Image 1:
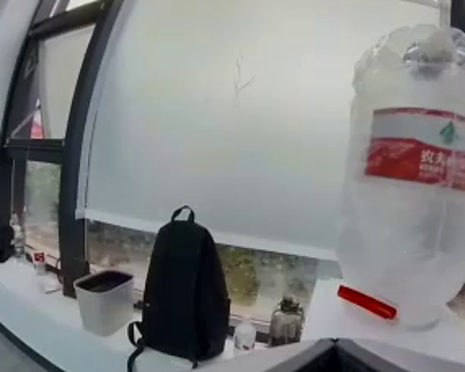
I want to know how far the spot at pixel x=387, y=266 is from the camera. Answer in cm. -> 26.2
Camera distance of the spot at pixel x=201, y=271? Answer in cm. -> 85.0
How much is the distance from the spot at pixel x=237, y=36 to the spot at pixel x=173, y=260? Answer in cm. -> 96.4
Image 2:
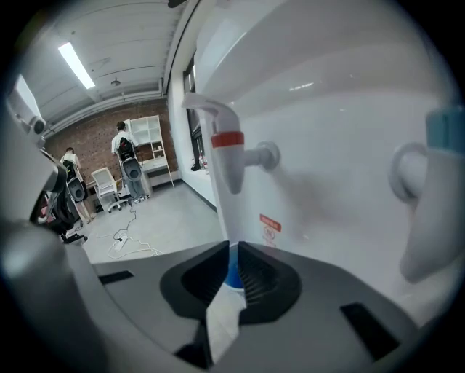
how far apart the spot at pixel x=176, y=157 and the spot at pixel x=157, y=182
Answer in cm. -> 92.9
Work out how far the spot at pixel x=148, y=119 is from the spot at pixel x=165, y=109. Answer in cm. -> 63.0
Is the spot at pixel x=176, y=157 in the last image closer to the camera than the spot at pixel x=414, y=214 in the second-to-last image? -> no
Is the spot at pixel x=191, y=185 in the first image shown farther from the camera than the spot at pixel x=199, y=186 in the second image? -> no
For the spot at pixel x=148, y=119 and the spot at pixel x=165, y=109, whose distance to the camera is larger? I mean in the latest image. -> spot at pixel x=165, y=109
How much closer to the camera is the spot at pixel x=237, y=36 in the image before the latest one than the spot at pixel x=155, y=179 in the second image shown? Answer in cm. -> 166.8
